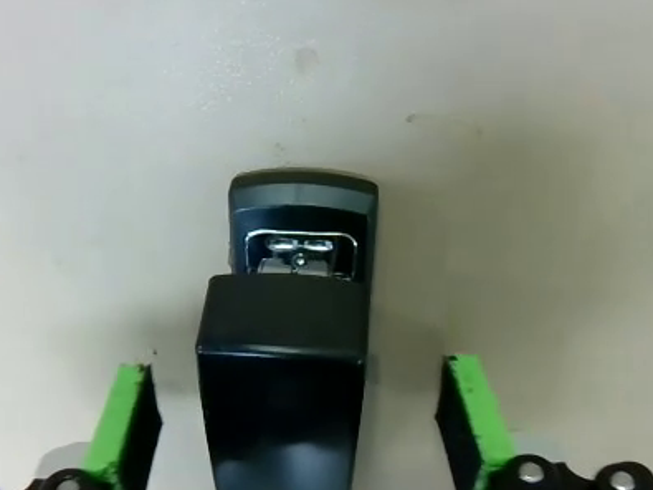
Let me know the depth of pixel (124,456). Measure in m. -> Pixel (124,456) appears at a camera distance of 0.107 m.
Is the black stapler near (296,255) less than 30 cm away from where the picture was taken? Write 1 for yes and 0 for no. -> 1
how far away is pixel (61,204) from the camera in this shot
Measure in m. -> The estimated depth of pixel (61,204) from the camera is 0.138 m.
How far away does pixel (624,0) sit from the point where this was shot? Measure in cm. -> Pixel (624,0) has a depth from the camera of 11.2 cm.
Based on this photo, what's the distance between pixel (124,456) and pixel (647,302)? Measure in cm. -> Pixel (647,302) lies at a distance from pixel (124,456) of about 13.1 cm.
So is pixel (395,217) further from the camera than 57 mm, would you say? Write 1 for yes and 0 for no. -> 1
